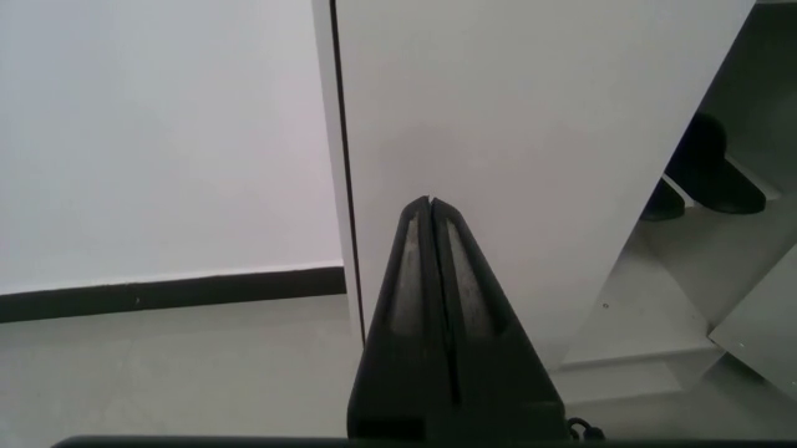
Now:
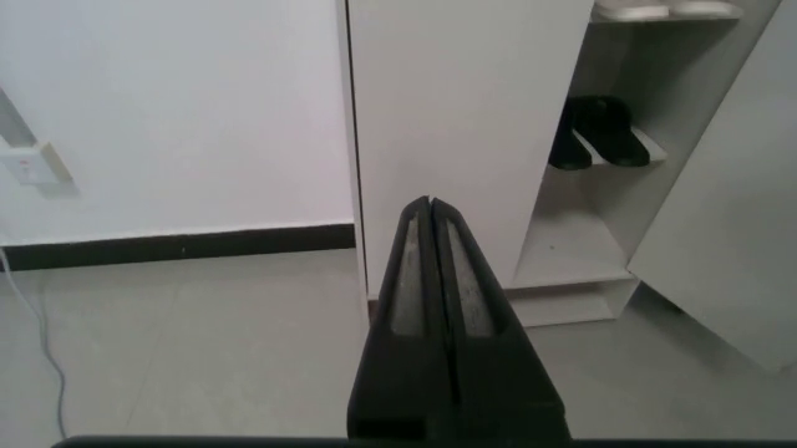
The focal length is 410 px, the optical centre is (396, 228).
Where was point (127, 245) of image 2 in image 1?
[65, 296]
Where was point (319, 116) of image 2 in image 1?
[301, 137]
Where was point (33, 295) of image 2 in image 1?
out of view
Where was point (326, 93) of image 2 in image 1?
[310, 108]
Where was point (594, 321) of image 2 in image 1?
[657, 397]
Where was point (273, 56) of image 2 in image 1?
[234, 59]
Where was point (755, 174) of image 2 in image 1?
out of view
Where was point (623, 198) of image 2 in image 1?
[703, 245]
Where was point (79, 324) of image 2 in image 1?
out of view
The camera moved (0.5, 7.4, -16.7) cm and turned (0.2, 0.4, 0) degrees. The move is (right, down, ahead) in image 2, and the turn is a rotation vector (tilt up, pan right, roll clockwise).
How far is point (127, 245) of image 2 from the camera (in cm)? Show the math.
Same point in image 1: (65, 296)
Lens distortion: small
Corrected for the turn = (65, 296) rotated by (-0.2, -0.4, 0) degrees = (60, 298)
Disparity in x = 60 - 127 = -67 px
Pixels from centre = 60 - 396 = -336 px
Depth = (focal length · move right - pixels from centre · move ahead) / disparity = (410 · 0.5 - (-336) · (-16.7)) / (-67) = (205 - 5611.2) / (-67) = -5406.2 / (-67) = 80.7 cm
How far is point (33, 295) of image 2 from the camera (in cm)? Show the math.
Same point in image 1: out of view, so can't triangulate
Estimated depth ≈ 77.7 cm
